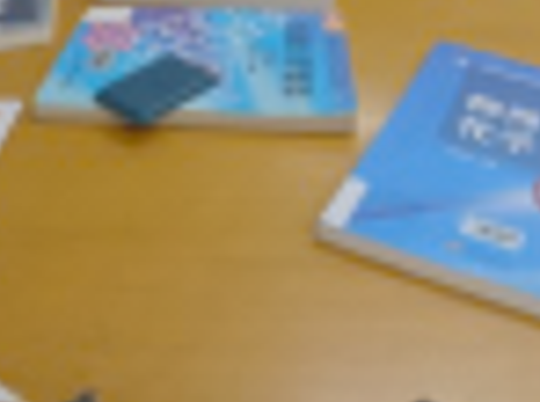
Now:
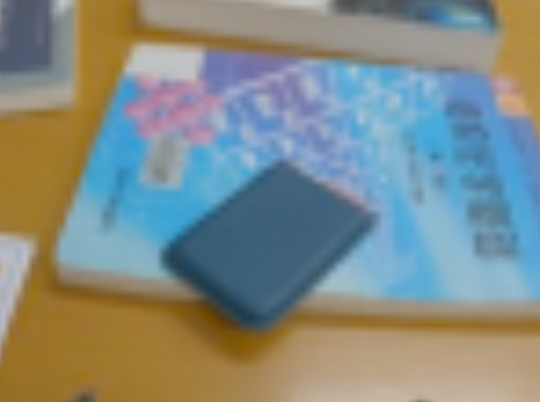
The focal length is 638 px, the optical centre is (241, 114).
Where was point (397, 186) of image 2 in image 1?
[239, 65]
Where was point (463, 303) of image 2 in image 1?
[268, 116]
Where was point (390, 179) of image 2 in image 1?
[236, 62]
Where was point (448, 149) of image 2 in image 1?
[280, 47]
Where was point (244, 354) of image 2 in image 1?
[135, 145]
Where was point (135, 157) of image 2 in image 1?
[83, 58]
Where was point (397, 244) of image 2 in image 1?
[233, 90]
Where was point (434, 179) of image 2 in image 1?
[265, 60]
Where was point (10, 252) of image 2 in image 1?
[7, 106]
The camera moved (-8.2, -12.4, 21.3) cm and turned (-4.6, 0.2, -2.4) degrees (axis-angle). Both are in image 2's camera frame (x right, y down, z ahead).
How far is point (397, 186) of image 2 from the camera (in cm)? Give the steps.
In image 1: (239, 65)
Lens distortion: small
Without the rotation = (239, 65) rotated by (4.6, -0.2, 2.4) degrees = (240, 13)
Disparity in y = 13 - 186 = -173 px
Pixels from centre = 13 - 114 = -101 px
Depth = (focal length × move down - pixels from centre × move ahead) / disparity = (638 × (-12.4) - (-101) × 21.3) / (-173) = (-7911.2 - (-2151.3)) / (-173) = -5759.9 / (-173) = 33.3 cm
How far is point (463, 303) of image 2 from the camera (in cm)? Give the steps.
In image 1: (268, 116)
Lens distortion: too large to triangulate
Depth ≈ 27.2 cm
